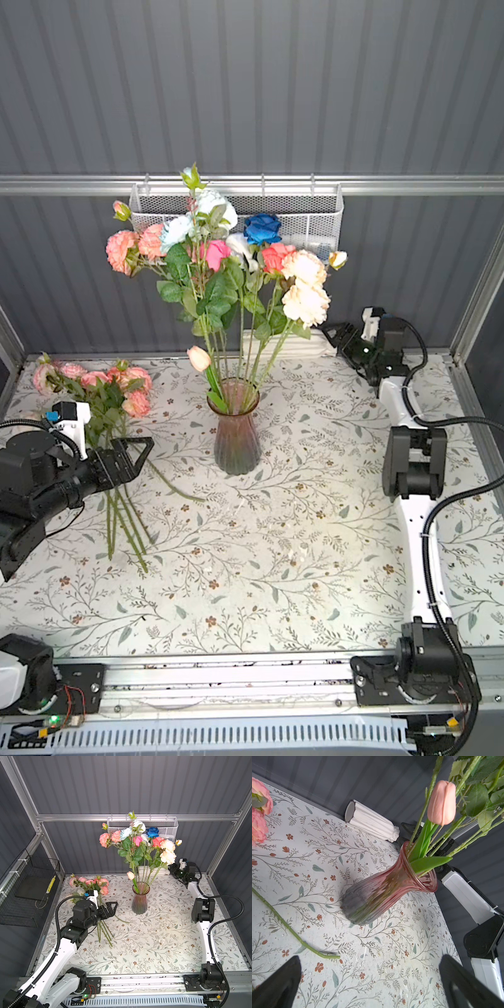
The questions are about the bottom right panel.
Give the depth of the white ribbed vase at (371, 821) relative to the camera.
The white ribbed vase at (371, 821) is at a depth of 53.3 cm.
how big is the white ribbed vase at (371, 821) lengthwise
End to end, the white ribbed vase at (371, 821) spans about 25.0 cm.
